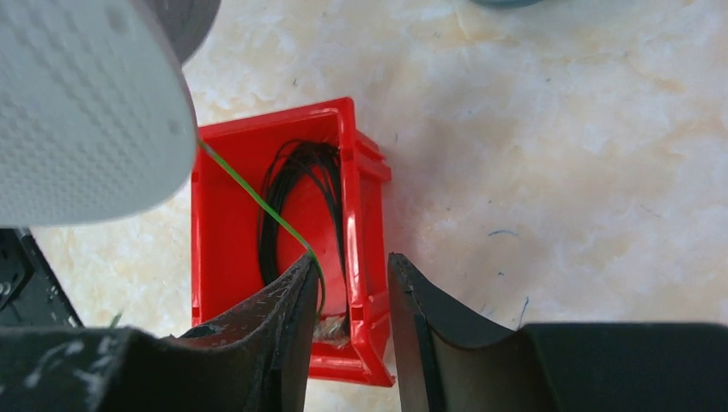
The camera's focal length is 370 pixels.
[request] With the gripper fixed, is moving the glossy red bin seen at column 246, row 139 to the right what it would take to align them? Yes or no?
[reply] yes
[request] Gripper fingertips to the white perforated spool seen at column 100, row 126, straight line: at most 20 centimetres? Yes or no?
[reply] yes
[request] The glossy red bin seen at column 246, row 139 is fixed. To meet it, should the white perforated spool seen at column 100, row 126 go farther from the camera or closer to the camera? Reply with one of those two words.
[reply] farther
